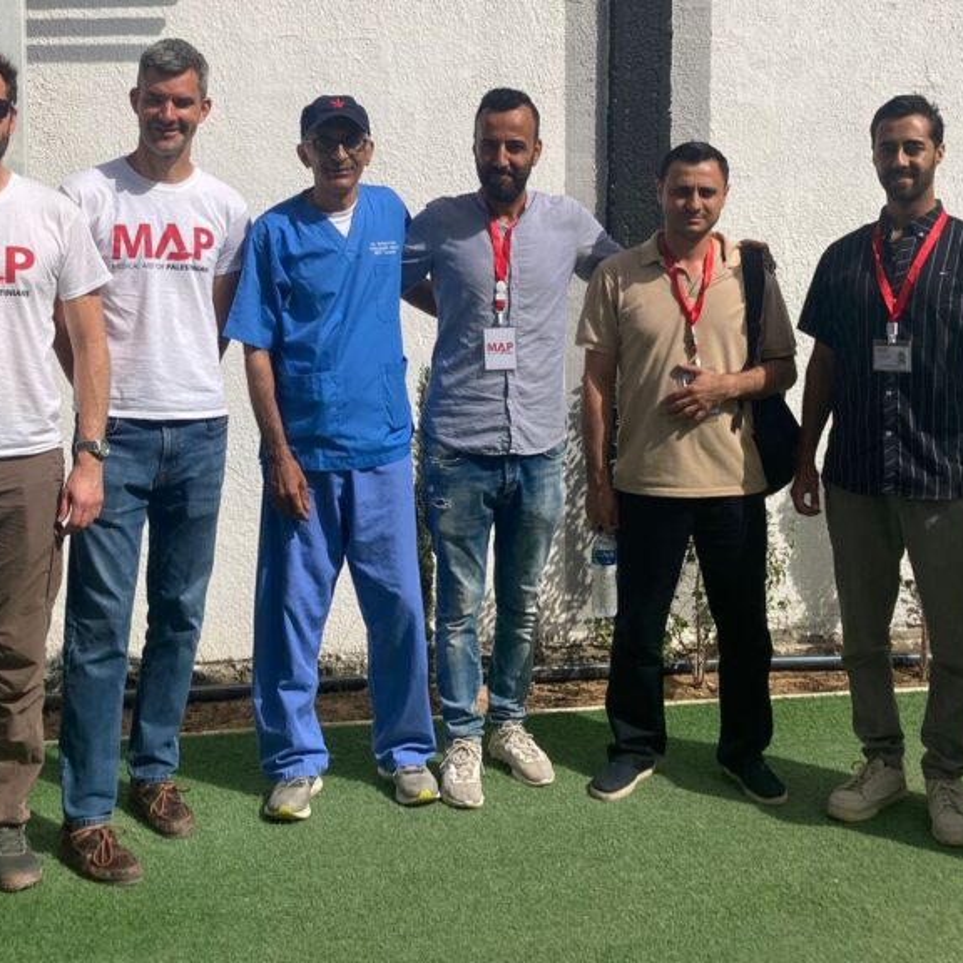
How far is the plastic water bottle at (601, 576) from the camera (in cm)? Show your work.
Opposite edges: (601, 533), (603, 620)
Physical size ≈ 36.6 cm
Apparent size = √((603 - 601)² + (620 - 533)²) = 87 px
Focal length ≈ 1460 px
Distance = focal length × physical size / apparent size = 1460 × 36.6 / 87 = 614.2 cm
